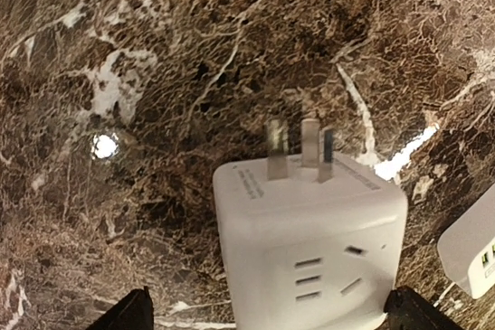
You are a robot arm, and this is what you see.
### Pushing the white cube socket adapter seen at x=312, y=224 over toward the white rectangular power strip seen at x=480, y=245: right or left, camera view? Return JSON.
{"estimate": "right"}

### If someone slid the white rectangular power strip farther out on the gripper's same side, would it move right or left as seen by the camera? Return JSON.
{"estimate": "right"}

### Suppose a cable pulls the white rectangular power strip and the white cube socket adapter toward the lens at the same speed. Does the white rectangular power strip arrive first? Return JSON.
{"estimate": "no"}

